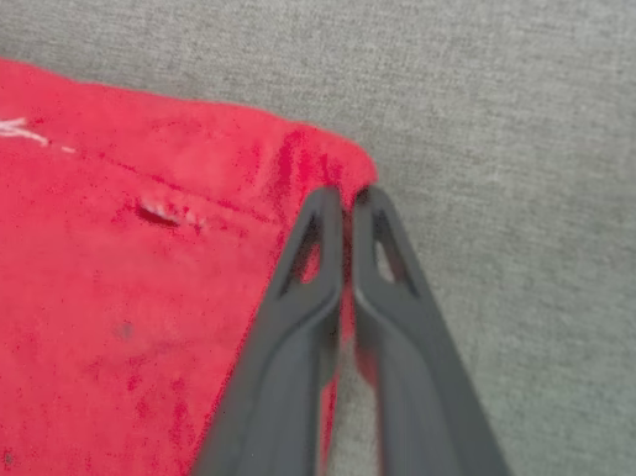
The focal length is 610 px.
Operator: What's the depth to point column 479, row 290?
1. 74 millimetres
2. 142 millimetres
3. 528 millimetres
4. 274 millimetres
Robot: 2.
Operator: how far is it point column 473, row 173 to point column 130, row 47
1. 218 millimetres
2. 48 millimetres
3. 467 millimetres
4. 102 millimetres
Robot: 4.
Operator: Estimate depth: point column 520, row 192.
1. 1235 millimetres
2. 143 millimetres
3. 293 millimetres
4. 602 millimetres
Robot: 2.
Operator: Need the farther of point column 130, row 47 and point column 497, row 153 from the camera.
1. point column 497, row 153
2. point column 130, row 47
Robot: 2.
Operator: How far away does point column 54, row 456 sit from the point where this was shot?
1. 234 millimetres
2. 355 millimetres
3. 538 millimetres
4. 155 millimetres
Robot: 4.
Operator: Tell me how far into the scene point column 473, row 173 sits, measured from the camera.
1. 145 millimetres
2. 31 millimetres
3. 67 millimetres
Robot: 1.
Operator: Depth estimate for point column 597, row 301, please.
1. 66 millimetres
2. 137 millimetres
Robot: 2.
